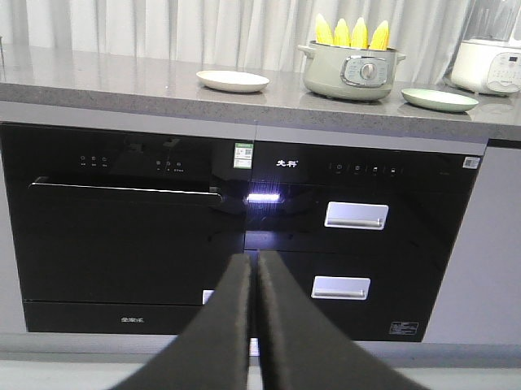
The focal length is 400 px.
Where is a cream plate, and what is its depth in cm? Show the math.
Location: (238, 85)
Edges: (199, 79), (267, 83)
Span in pixels = sqrt((267 - 199)**2 + (83 - 79)**2) = 68 px
Actual span ~ 17.5 cm
Distance = focal length * actual span / span in pixels = 400 * 17.5 / 68 = 102.9 cm
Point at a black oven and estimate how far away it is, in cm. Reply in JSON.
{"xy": [127, 218], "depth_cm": 102.6}
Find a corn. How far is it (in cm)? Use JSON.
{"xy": [380, 36], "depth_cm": 111.4}
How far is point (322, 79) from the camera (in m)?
1.046
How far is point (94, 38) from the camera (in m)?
1.457
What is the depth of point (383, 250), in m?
1.126
